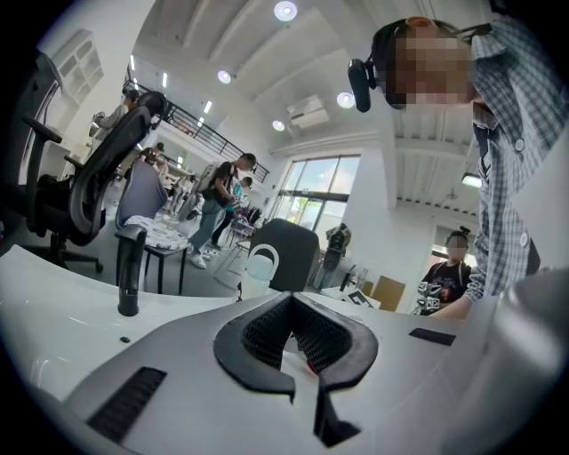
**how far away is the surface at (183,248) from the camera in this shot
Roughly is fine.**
72 cm

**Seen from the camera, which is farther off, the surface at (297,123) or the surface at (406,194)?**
the surface at (297,123)

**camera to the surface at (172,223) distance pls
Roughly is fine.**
242 cm

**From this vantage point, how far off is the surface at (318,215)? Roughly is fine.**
437 cm

